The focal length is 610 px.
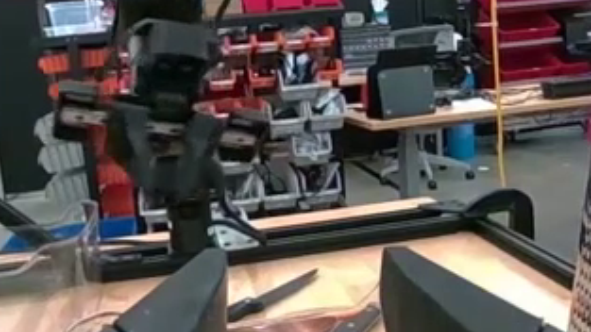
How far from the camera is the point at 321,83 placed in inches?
94.37

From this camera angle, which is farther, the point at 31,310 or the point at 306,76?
the point at 306,76

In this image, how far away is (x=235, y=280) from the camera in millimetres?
719

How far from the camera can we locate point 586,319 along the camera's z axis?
41.0 centimetres

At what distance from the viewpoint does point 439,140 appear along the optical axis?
14.945 ft

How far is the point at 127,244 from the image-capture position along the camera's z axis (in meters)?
0.838

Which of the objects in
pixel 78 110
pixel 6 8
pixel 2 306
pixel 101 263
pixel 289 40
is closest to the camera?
pixel 78 110

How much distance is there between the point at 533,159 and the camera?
4686 millimetres

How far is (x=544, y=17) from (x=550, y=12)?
0.211 ft

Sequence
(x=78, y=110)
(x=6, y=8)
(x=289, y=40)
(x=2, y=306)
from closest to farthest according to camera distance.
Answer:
(x=78, y=110)
(x=2, y=306)
(x=289, y=40)
(x=6, y=8)

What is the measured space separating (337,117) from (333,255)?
5.403 feet

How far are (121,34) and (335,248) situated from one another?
15.76 inches

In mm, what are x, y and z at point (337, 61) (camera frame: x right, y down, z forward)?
(162, -423, 2476)

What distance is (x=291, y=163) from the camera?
247.0cm

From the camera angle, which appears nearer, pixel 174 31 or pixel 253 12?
pixel 174 31

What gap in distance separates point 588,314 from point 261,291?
35.8cm

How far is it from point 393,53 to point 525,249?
1.767 meters

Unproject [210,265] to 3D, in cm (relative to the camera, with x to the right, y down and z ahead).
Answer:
(-1.4, 1.6, 9.6)

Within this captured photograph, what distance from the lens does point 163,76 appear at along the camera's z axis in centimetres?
50.9

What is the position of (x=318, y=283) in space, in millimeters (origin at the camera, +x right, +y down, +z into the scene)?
(24, 133, 690)

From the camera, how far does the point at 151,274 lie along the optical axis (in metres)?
0.750

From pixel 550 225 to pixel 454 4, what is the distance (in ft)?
8.445

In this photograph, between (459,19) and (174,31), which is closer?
(174,31)
